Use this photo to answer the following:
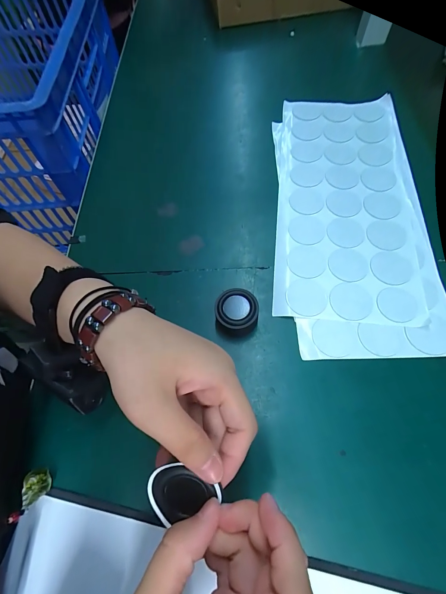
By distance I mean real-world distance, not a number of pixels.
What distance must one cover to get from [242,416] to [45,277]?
0.153m

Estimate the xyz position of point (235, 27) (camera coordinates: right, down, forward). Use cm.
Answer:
(2.0, -41.3, 43.5)

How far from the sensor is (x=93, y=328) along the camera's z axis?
6.22 inches

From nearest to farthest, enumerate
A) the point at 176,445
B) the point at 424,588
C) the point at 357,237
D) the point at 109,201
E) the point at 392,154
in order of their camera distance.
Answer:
the point at 176,445 < the point at 424,588 < the point at 357,237 < the point at 392,154 < the point at 109,201

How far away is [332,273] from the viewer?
28.4 cm

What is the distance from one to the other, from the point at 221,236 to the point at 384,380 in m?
0.214

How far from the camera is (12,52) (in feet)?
2.307

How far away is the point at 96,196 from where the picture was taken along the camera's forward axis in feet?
1.396

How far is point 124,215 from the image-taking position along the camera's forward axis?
1.476 feet

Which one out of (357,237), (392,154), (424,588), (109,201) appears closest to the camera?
(424,588)

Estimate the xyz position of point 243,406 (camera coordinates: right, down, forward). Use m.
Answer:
(0.011, 0.061, 0.158)

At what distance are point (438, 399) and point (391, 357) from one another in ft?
0.145

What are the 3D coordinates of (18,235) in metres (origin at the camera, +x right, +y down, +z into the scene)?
(-0.179, -0.054, 0.249)

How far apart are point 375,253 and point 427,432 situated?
16.4 centimetres

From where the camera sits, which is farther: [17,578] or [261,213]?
[261,213]

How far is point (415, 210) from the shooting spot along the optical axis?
0.313 meters

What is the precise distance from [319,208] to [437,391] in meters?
0.205

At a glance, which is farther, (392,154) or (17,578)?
(392,154)

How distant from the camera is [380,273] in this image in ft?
0.917

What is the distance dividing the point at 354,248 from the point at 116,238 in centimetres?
38.3

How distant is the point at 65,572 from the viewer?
204 mm

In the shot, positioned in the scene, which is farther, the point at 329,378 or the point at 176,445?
the point at 329,378

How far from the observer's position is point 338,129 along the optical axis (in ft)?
1.184
